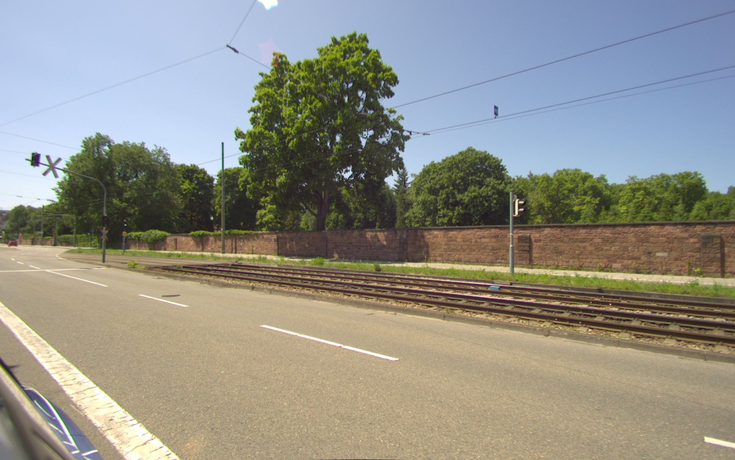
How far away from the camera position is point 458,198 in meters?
61.5

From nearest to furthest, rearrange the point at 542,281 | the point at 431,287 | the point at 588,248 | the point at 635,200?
1. the point at 542,281
2. the point at 431,287
3. the point at 588,248
4. the point at 635,200

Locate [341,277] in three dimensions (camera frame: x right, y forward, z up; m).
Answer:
(-0.96, 18.02, -2.23)

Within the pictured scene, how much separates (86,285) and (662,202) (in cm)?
8222

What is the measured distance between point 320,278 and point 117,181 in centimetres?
5915

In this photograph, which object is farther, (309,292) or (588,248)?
(588,248)

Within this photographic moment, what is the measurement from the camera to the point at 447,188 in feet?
216

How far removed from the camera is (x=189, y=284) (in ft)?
50.0

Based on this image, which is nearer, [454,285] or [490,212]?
[454,285]

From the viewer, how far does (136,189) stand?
195 feet

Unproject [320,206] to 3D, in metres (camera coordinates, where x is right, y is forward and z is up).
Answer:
(-3.22, 30.25, 1.75)

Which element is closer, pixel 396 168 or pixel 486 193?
pixel 396 168

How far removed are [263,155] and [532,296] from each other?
23346mm

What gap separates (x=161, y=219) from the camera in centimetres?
6197

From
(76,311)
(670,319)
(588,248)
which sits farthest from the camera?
(588,248)

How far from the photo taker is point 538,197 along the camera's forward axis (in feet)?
253

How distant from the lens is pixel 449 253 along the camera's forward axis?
21.7 metres

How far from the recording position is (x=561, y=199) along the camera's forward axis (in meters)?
73.2

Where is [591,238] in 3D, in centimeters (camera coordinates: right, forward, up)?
(1026, 1708, -43)

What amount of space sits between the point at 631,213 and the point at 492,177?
21763 mm

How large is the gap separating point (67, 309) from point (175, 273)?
440 inches

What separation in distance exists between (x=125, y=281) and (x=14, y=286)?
351 centimetres

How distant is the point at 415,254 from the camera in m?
23.2
